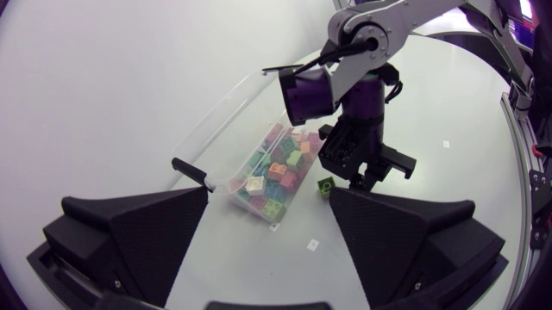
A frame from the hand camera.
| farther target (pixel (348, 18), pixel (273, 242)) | pixel (273, 242) |
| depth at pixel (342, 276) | 22 centimeters |
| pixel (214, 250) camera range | 34 centimeters |
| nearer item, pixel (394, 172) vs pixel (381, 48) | pixel (381, 48) |
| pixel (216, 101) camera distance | 65 centimeters |
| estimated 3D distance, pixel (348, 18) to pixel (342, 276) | 33 centimeters |
